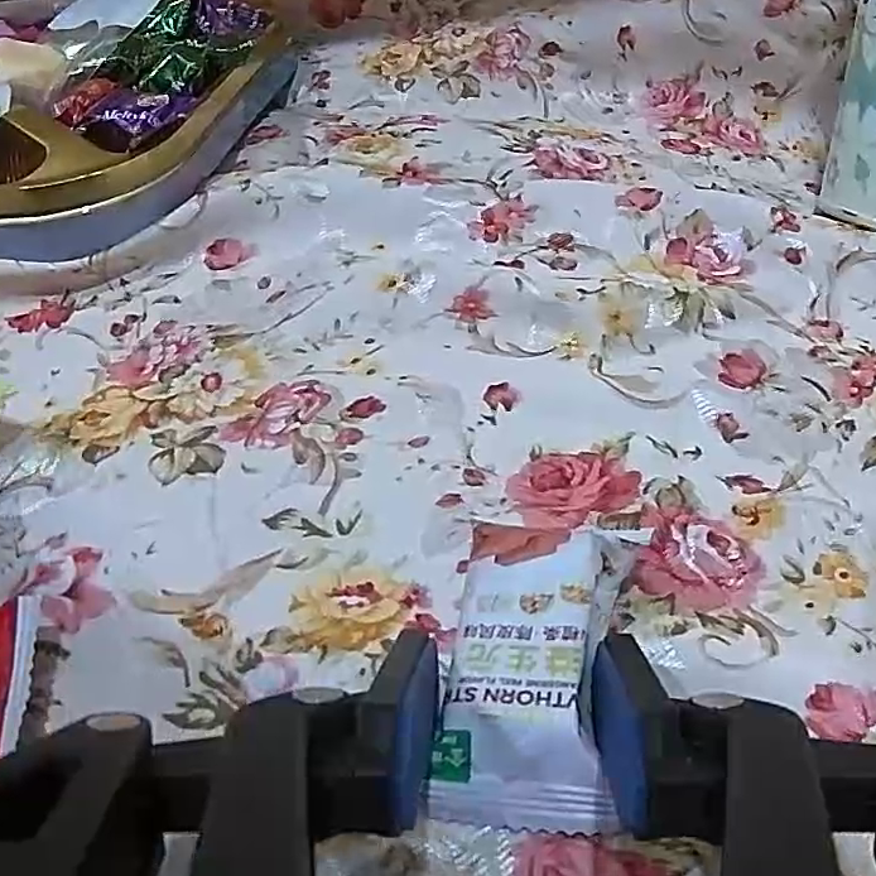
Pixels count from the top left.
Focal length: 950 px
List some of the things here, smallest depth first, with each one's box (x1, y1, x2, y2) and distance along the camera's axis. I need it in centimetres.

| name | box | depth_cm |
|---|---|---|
| purple wrapped candy | [80, 90, 197, 154] | 27.0 |
| green wrapped candy | [134, 39, 212, 95] | 30.1 |

